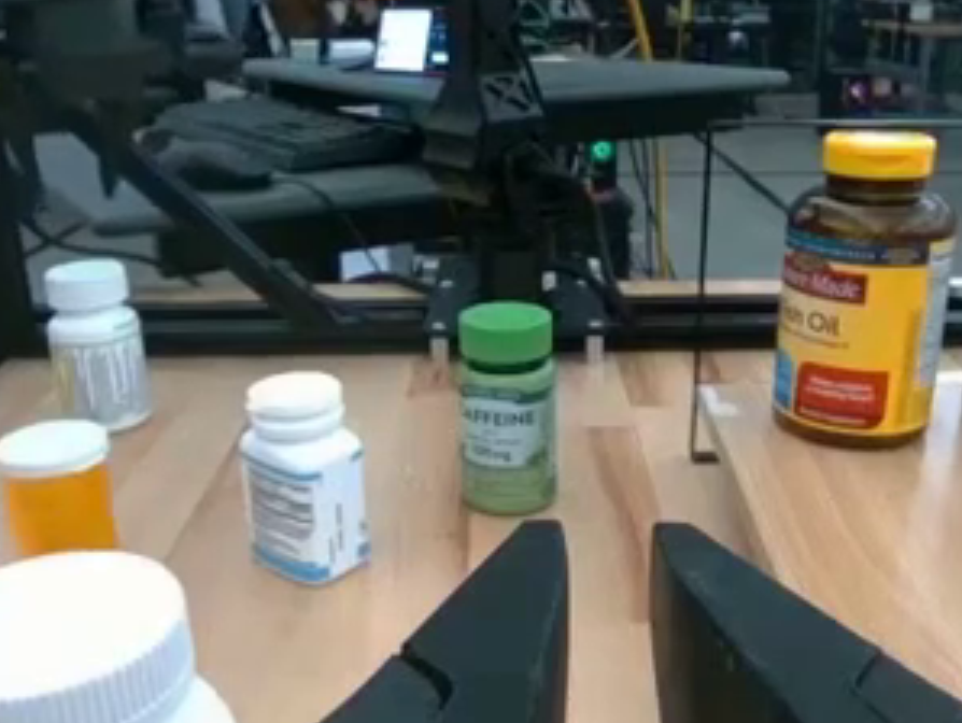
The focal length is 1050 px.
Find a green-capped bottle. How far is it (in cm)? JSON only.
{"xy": [508, 327], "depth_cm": 48.7}
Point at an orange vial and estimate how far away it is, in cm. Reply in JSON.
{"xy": [50, 456], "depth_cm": 42.7}
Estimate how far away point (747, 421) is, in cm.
50.5
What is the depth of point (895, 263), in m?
0.441
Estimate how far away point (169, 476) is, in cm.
56.6
